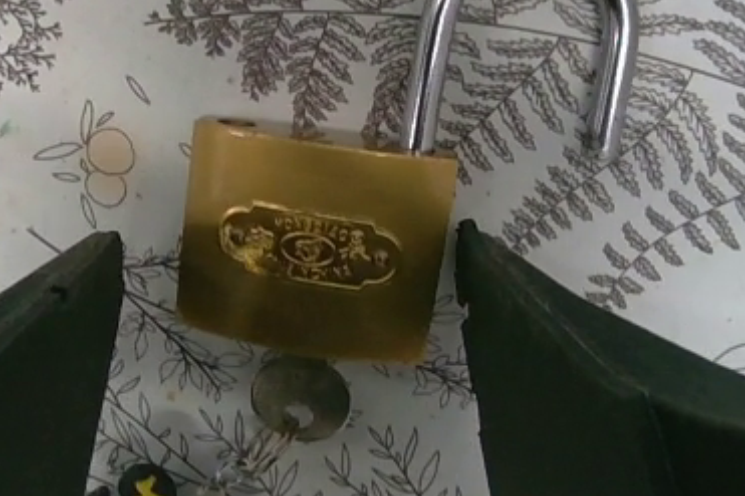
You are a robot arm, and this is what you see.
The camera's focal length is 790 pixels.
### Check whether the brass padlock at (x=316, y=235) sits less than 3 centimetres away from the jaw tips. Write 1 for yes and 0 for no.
1

